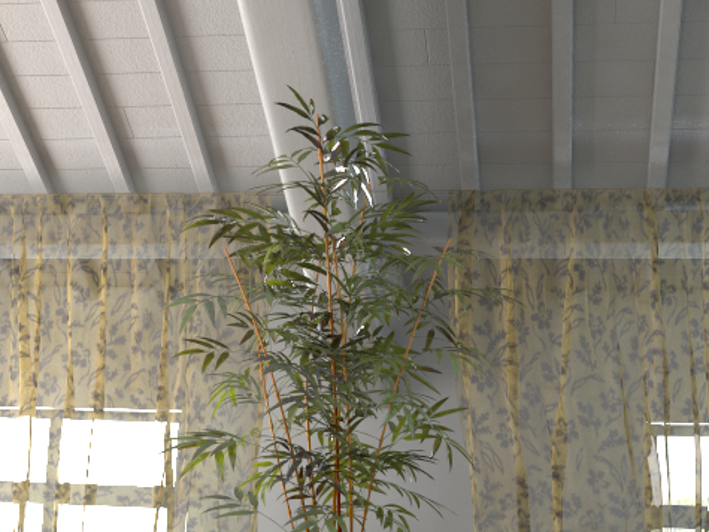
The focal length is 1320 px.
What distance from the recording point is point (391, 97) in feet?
19.6

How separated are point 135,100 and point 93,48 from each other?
1.11 feet

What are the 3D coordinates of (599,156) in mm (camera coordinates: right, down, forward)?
(1120, -499, 6116)

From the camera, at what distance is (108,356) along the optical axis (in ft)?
47.1

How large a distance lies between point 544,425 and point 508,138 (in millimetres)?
6540

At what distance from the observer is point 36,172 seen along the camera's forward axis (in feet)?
21.4

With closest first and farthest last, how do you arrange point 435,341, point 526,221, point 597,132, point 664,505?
point 597,132 → point 435,341 → point 664,505 → point 526,221

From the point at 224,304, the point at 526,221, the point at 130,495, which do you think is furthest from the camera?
the point at 130,495

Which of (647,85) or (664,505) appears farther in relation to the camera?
(664,505)

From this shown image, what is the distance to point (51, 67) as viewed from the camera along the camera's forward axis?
6.05m

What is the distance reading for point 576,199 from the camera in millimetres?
12331

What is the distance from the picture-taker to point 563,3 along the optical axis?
5.39 meters

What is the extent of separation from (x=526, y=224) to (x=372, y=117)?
6.66 meters

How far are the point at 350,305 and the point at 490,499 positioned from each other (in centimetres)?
776

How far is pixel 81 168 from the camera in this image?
6553mm

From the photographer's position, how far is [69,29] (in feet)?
18.9

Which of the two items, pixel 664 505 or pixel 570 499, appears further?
pixel 570 499

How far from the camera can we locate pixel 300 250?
16.4ft

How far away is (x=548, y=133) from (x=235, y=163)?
150 centimetres

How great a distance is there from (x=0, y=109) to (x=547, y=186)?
2583mm

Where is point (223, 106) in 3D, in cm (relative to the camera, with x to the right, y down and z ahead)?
(-60, -73, 612)

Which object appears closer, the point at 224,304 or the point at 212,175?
the point at 224,304

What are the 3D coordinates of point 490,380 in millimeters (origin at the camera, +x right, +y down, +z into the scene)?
(1286, 1084, 12513)
